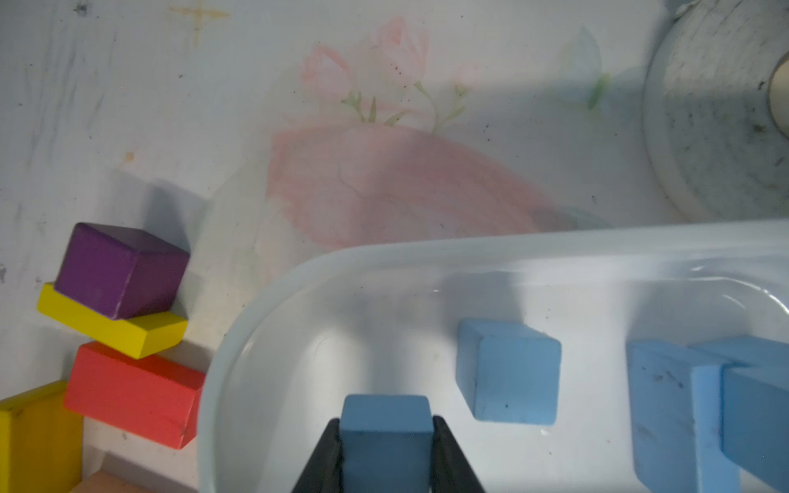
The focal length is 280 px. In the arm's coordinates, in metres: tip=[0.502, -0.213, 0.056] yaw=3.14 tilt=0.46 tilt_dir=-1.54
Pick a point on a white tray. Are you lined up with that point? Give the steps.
White tray: pixel (351, 325)
Going straight down, the gripper lands at: (385, 420)
Gap right in the image ≈ -0.017 m
Gap up in the image ≈ 0.023 m
Image right, in the arm's axes = (cos(yaw), sin(yaw)) = (cos(3.14), sin(3.14)) = (-1.000, 0.002)
Image up, in the arm's axes = (-sin(yaw), cos(yaw)) = (-0.002, -1.000)
Move = gap right * image right + gap up * image up = -0.017 * (-1.000, 0.002) + 0.023 * (-0.002, -1.000) = (0.017, -0.023) m
Target = tip + move = (0.502, -0.213) + (0.017, -0.023) = (0.519, -0.236) m
Distance to move = sqrt(0.017^2 + (-0.023)^2) = 0.029 m
Lined up (within 0.02 m)? 0.029 >= 0.02, so no
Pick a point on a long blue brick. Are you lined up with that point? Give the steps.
Long blue brick: pixel (680, 461)
Going straight down, the gripper lands at: (385, 420)
Gap right in the image ≈ 0.110 m
Gap up in the image ≈ -0.019 m
Image right, in the arm's axes = (cos(yaw), sin(yaw)) = (cos(3.14), sin(3.14)) = (-1.000, 0.002)
Image up, in the arm's axes = (-sin(yaw), cos(yaw)) = (-0.002, -1.000)
Move = gap right * image right + gap up * image up = 0.110 * (-1.000, 0.002) + (-0.019) * (-0.002, -1.000) = (-0.110, 0.019) m
Target = tip + move = (0.502, -0.213) + (-0.110, 0.019) = (0.392, -0.194) m
Distance to move = sqrt((-0.110)^2 + 0.019^2) = 0.112 m
Lined up (within 0.02 m)? 0.112 >= 0.02, so no
